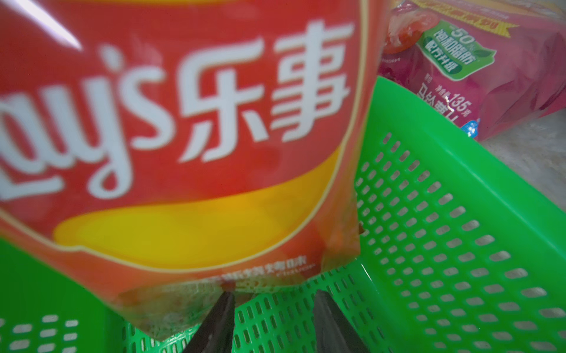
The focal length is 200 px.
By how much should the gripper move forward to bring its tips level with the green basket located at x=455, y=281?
0.6 cm
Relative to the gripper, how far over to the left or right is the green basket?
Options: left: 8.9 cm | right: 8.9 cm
right: 8.9 cm
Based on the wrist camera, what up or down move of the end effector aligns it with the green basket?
up: 0.6 cm
